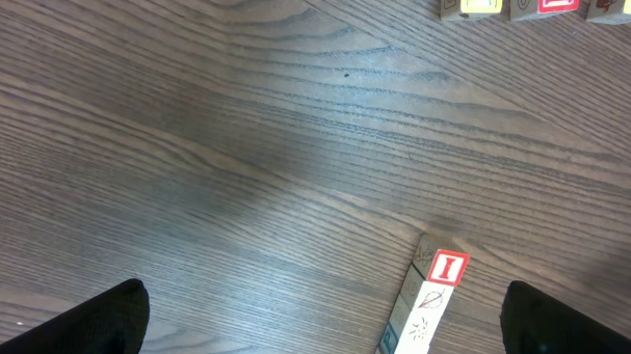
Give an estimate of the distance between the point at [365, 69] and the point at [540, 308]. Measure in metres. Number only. 0.213
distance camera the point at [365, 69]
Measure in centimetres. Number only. 25.6
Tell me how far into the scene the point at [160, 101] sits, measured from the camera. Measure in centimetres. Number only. 24.5
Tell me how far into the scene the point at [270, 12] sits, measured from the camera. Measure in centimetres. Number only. 23.8
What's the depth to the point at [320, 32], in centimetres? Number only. 24.5
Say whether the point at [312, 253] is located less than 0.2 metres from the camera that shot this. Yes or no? No.
